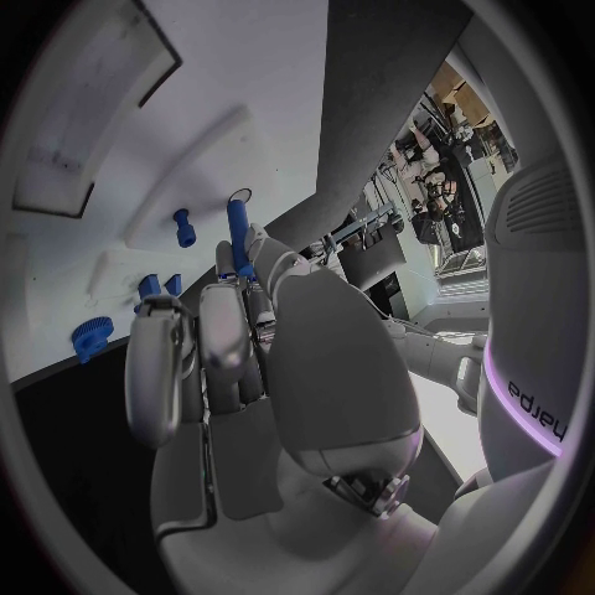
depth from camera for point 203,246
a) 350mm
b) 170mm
b

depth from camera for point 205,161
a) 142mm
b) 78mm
b

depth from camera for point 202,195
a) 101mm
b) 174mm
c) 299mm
a

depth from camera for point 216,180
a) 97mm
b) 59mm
a

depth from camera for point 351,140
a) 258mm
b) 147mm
b

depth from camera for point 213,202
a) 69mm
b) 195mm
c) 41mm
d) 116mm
d

